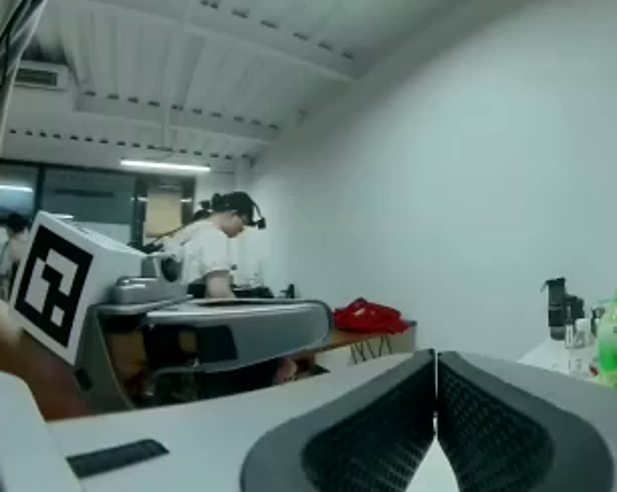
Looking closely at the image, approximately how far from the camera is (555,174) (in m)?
1.008

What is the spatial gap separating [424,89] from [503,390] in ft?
6.827

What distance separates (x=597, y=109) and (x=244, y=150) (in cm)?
456.2

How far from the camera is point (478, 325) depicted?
1.444 m

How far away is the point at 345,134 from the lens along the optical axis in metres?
2.572

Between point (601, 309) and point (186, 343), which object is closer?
point (186, 343)

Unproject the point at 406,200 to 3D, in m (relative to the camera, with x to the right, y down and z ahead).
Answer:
(0.625, -0.293, 1.913)

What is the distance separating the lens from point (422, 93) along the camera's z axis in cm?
175.1

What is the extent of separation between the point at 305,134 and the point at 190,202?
8.393ft

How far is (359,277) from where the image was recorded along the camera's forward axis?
7.880ft

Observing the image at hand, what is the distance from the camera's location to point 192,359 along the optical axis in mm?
179

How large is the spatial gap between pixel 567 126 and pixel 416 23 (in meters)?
1.467

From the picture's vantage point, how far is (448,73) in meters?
1.539

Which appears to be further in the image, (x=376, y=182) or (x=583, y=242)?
(x=376, y=182)

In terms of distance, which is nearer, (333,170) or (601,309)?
(601,309)

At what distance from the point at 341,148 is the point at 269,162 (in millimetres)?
1797

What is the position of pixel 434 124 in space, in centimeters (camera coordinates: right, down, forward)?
(73.7, -75.6, 166.3)

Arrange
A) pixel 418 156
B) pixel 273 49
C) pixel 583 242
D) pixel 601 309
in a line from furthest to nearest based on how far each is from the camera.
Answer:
pixel 273 49, pixel 418 156, pixel 583 242, pixel 601 309

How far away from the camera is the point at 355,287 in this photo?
2462 mm

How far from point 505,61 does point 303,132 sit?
2378 mm

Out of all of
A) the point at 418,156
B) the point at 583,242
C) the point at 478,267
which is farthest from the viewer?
the point at 418,156

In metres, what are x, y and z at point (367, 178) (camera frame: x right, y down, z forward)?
(0.435, -0.514, 2.281)

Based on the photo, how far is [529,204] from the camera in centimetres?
114.2
